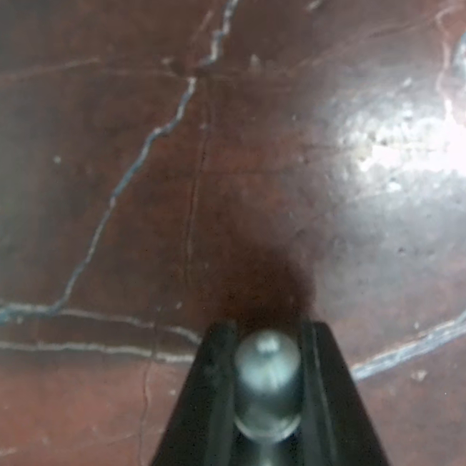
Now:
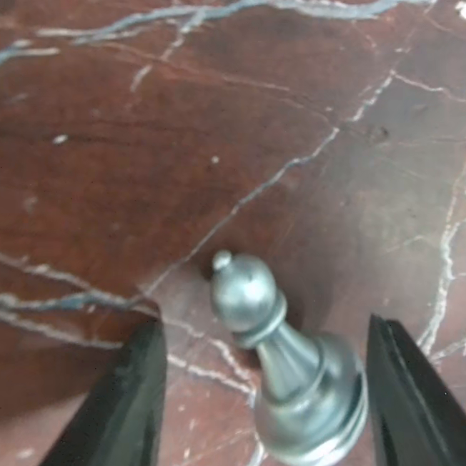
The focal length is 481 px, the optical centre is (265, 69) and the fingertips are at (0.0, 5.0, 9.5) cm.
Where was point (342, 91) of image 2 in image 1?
[173, 34]
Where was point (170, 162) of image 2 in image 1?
[10, 176]
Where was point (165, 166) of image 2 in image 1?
[7, 181]
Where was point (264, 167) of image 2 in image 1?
[121, 150]
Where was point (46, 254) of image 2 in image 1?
out of view
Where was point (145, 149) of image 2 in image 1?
out of view
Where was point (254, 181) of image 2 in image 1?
[117, 168]
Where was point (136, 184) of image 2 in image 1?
out of view
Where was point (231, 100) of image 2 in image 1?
[36, 95]
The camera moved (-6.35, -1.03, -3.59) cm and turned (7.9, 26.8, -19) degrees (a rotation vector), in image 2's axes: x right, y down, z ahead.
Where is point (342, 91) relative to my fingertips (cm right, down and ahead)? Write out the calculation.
In image 1: (173, 34)
Lens distortion: small
Without the rotation = (173, 34) rotated by (-7.9, -26.8, 19) degrees = (-89, 22)
Parallax in x = -89 − 342 = -431 px
Pixels from centre = -89 − 265 = -354 px
Depth = (focal length × move right − pixels from centre × move ahead) ÷ parallax = (481 × (-6.35) − (-354) × (-3.59)) ÷ (-431) = (-3054.35 − 1270.86) ÷ (-431) = -4325.21 ÷ (-431) = 10.0 cm
Right of the camera = (x − centre x) × depth ÷ focal length = (342 − 265) × 10.0 ÷ 481 = 1.6 cm
Down from the camera = (y − centre y) × depth ÷ focal length = (91 − 69) × 10.0 ÷ 481 = 0.5 cm
Offset = (right, down, depth) − fingertips = (1.6, 0.5, 10.0) − (0.0, 5.0, 9.5) = (1.6, -4.5, 0.5) cm
Between the fingers? no
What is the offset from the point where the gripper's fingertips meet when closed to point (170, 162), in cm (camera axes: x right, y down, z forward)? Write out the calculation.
In image 1: (10, 176)
Lens distortion: small
Without the rotation = (10, 176) rotated by (-7.9, -26.8, 19) degrees = (-493, 132)
Parallax in x = -493 − 170 = -663 px
Pixels from centre = -493 − 265 = -758 px
Depth = (focal length × move right − pixels from centre × move ahead) ÷ parallax = (481 × (-6.35) − (-758) × (-3.59)) ÷ (-663) = (-3054.35 − 2721.22) ÷ (-663) = -5775.57 ÷ (-663) = 8.7 cm
Right of the camera = (x − centre x) × depth ÷ focal length = (170 − 265) × 8.7 ÷ 481 = -1.7 cm
Down from the camera = (y − centre y) × depth ÷ focal length = (162 − 69) × 8.7 ÷ 481 = 1.7 cm
Offset = (right, down, depth) − fingertips = (-1.7, 1.7, 8.7) − (0.0, 5.0, 9.5) = (-1.7, -3.3, -0.8) cm
Between the fingers? no
